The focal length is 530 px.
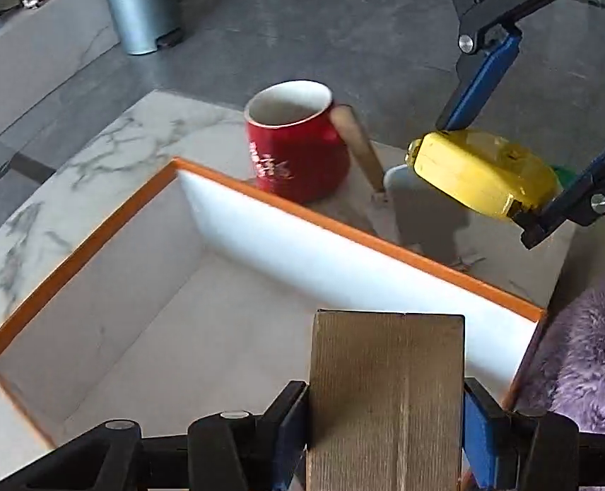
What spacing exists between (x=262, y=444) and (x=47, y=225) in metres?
0.544

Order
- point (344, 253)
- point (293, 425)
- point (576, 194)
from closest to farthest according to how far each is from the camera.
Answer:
point (293, 425) < point (576, 194) < point (344, 253)

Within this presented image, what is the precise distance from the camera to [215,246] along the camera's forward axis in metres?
0.469

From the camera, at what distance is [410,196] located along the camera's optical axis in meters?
0.390

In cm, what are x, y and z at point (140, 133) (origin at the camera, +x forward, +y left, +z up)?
(64.6, 21.0, 14.3)

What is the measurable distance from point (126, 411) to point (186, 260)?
138 mm

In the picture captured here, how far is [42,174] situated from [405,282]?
53.32 inches

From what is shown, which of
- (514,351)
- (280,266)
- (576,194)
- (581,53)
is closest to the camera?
(576,194)

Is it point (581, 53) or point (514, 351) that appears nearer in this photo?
point (514, 351)

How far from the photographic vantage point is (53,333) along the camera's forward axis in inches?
13.68

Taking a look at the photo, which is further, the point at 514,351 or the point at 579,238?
the point at 579,238

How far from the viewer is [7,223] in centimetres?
57.7

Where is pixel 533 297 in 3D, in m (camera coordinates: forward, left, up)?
(0.396, -0.186, -0.041)

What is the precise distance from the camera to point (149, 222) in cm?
39.6

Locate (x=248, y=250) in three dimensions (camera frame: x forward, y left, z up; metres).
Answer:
(0.441, 0.045, -0.004)

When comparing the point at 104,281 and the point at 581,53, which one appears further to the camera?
the point at 581,53

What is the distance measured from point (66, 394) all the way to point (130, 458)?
0.343 metres

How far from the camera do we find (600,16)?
1.652 meters

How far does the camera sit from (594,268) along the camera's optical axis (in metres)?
0.407

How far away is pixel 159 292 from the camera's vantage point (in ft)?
1.418

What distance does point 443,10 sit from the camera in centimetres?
169.2

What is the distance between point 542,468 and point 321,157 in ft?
1.358

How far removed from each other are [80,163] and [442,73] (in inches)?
43.00
